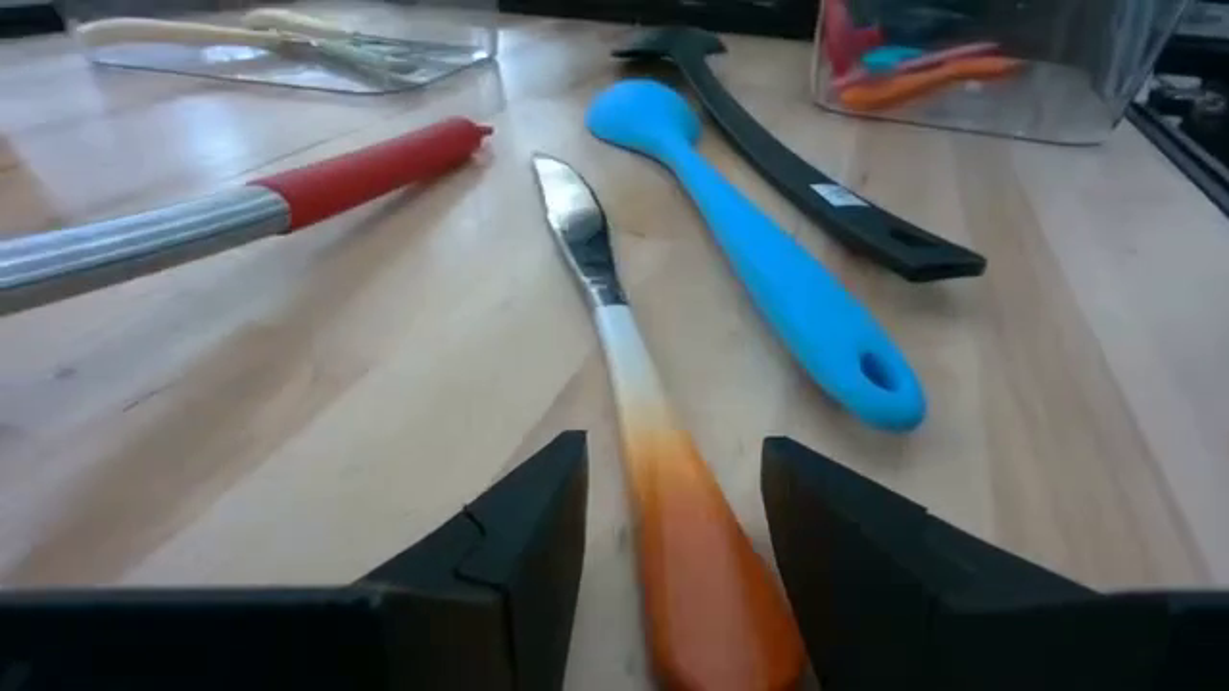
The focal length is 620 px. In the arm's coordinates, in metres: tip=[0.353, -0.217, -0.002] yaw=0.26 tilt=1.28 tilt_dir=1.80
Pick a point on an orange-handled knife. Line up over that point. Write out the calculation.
Orange-handled knife: at (634, 432)
Spot straight below the gripper: (677, 459)
Offset right in the image ≈ -0.007 m
Offset up in the image ≈ 0.007 m
Image right, in the arm's axes = (cos(yaw), sin(yaw)) = (cos(0.26), sin(0.26)) = (0.966, 0.257)
Image up, in the arm's axes = (-sin(yaw), cos(yaw)) = (-0.257, 0.966)
Move = offset right × image right + offset up × image up = -0.007 × (0.966, 0.257) + 0.007 × (-0.257, 0.966) = (-0.009, 0.005) m
New position = tip + move = (0.353, -0.217) + (-0.009, 0.005) = (0.344, -0.212) m
Length of the move = √((-0.009)² + 0.005²) = 0.010 m
Lined up before moving (within 0.02 m)? 0.010 < 0.02, so yes
